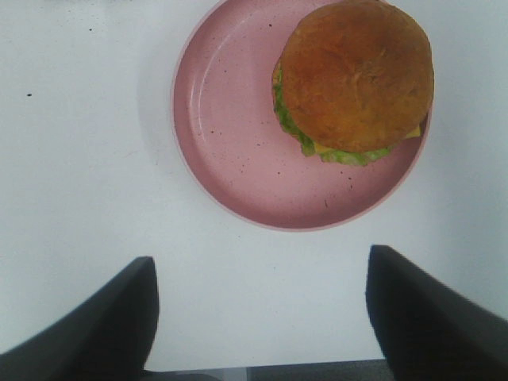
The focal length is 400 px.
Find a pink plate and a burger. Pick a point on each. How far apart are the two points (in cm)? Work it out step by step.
Pink plate: at (230, 144), depth ≈ 35.1 cm
Burger: at (353, 79), depth ≈ 24.4 cm
Gap in the image plane ≈ 8.7 cm
Depth gap = 35.1 - 24.4 = 10.7 cm
Straight-line distance = sqrt(gap in the image plane^2 + depth gap^2) = sqrt(8.7^2 + 10.7^2) = 13.8 cm
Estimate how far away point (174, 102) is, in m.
0.329
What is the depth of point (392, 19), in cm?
24.9
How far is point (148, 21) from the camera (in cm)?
34.8
